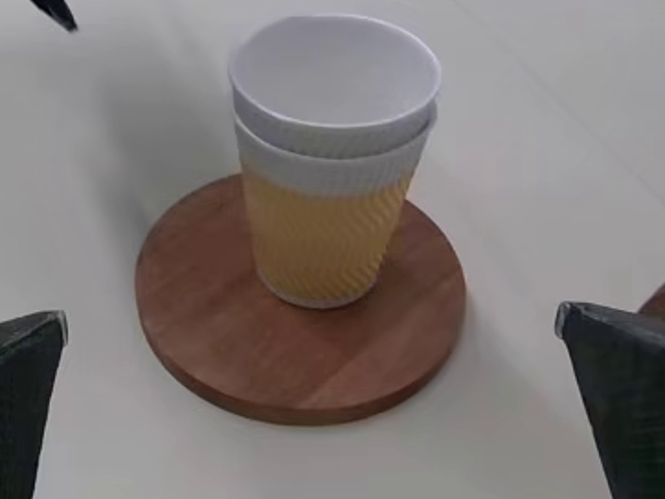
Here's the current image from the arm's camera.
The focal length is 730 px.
<question>Tell me the distance between the camera and pixel (x=54, y=354). No need to be exact.</question>
<answer>9 cm.</answer>
<question>farther from camera: pixel (x=614, y=226) or pixel (x=364, y=246)?</question>
<answer>Pixel (x=614, y=226).</answer>
<question>From where this photo was taken, how far away is pixel (x=623, y=479)? No need to be exact.</question>
<answer>9 cm.</answer>
<question>How much distance separates the camera from pixel (x=316, y=268)? No need to be exact.</question>
<answer>28 cm.</answer>
<question>I want to know how far pixel (x=316, y=268) is from pixel (x=458, y=255). No need to be exact.</question>
<answer>9 cm.</answer>
<question>I want the one farther from the camera, pixel (x=281, y=134) or pixel (x=458, y=255).</question>
<answer>Pixel (x=458, y=255).</answer>
